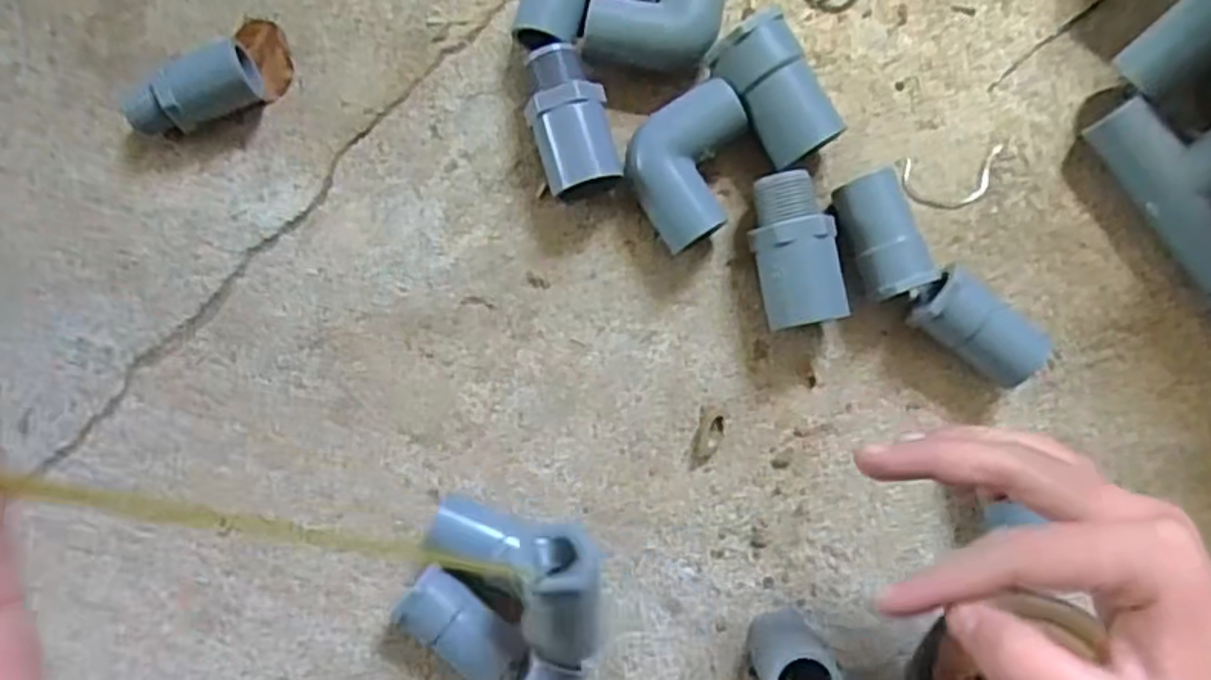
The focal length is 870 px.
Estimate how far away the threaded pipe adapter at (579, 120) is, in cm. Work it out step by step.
Edge pixels: (550, 44), (593, 189)
True size ≈ 6.6 cm
Apparent size = √((593 - 550)² + (189 - 44)²) = 151 px
Depth = focal length × true size / apparent size = 870 × 6.6 / 151 = 38.0 cm
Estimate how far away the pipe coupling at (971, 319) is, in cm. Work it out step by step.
Edge pixels: (928, 289), (1040, 370)
True size ≈ 5.9 cm
Apparent size = √((1040 - 928)² + (370 - 289)²) = 138 px
Depth = focal length × true size / apparent size = 870 × 5.9 / 138 = 37.2 cm
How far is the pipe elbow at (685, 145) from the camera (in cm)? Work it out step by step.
Edge pixels: (632, 188), (747, 118)
True size ≈ 5.9 cm
Apparent size = √((747 - 632)² + (188 - 118)²) = 135 px
Depth = focal length × true size / apparent size = 870 × 5.9 / 135 = 38.0 cm
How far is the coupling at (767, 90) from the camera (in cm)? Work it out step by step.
Edge pixels: (735, 28), (818, 150)
True size ≈ 6.4 cm
Apparent size = √((818 - 735)² + (150 - 28)²) = 148 px
Depth = focal length × true size / apparent size = 870 × 6.4 / 148 = 37.6 cm
